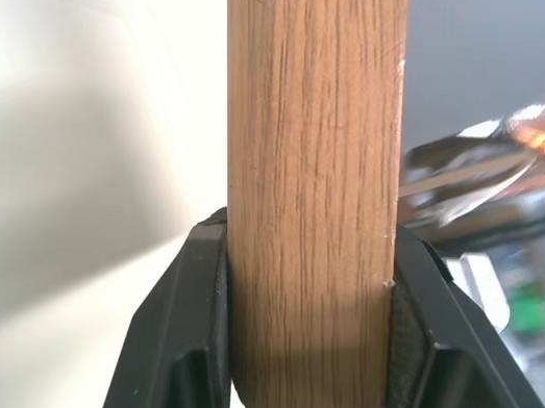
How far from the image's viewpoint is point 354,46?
65 mm

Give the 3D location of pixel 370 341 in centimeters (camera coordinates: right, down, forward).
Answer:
(1.6, 2.3, 7.1)

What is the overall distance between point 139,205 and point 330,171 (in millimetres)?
149

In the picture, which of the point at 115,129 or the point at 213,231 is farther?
the point at 115,129

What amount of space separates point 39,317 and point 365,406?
0.122 meters

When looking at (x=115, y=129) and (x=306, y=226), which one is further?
(x=115, y=129)

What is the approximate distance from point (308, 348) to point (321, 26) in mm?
53

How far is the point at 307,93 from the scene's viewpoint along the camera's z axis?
0.066 meters

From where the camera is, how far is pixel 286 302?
0.229 feet

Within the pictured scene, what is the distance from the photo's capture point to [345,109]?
6.6cm

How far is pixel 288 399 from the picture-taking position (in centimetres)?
7.2

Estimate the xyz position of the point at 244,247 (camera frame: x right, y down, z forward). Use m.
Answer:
(-0.005, 0.007, 0.070)

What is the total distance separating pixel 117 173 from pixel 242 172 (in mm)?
139

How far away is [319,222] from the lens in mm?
68

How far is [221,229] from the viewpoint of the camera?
3.19 inches

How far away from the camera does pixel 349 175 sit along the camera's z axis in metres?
0.067

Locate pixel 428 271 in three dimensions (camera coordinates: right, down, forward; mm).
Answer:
(26, 11, 70)

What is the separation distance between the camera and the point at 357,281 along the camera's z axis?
6.9cm

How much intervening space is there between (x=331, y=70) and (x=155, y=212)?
0.156m

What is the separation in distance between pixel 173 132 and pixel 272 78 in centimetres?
17.8
